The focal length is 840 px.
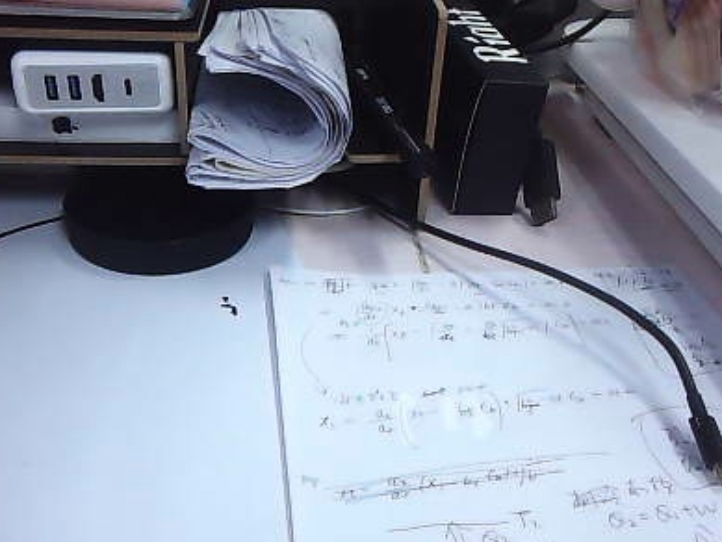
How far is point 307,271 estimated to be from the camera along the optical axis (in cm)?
42.7

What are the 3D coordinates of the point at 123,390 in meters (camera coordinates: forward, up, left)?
(0.341, -0.049, 0.097)

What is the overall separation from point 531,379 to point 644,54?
0.245m

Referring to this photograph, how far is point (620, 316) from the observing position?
0.410m

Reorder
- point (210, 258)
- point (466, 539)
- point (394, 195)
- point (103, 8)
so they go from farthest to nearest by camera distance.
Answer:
point (394, 195) > point (210, 258) > point (103, 8) > point (466, 539)

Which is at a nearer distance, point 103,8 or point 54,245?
point 103,8

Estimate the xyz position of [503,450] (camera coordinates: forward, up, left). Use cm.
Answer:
(32.7, -6.9, -5.4)

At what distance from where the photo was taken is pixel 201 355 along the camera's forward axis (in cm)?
36.4

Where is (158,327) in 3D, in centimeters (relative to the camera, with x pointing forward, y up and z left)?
(37.9, -2.6, 9.2)

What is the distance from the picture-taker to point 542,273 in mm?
439

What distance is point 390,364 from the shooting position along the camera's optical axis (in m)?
0.367

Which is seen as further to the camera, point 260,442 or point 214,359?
point 214,359

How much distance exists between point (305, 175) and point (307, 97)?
3.8cm

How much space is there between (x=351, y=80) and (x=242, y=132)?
100 mm

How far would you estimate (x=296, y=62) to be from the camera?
38.5cm

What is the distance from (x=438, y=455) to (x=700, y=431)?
0.100 m

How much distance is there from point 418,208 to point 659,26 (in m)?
0.172

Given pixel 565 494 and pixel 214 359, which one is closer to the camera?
pixel 565 494

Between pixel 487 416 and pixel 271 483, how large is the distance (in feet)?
0.306

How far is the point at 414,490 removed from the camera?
1.004ft

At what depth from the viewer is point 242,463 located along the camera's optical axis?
1.021ft

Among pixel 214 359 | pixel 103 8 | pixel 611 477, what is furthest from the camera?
pixel 103 8

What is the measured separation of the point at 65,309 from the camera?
386mm
